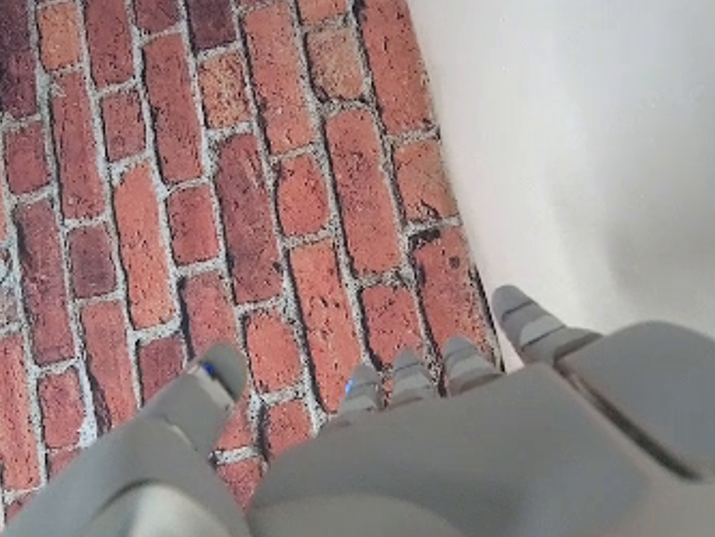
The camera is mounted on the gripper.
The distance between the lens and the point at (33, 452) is twenty-two inches.
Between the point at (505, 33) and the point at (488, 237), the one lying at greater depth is the point at (488, 237).
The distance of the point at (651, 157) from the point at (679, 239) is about one inch.
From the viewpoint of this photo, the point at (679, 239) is seven inches away.
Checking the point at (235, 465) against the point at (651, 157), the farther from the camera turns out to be the point at (235, 465).
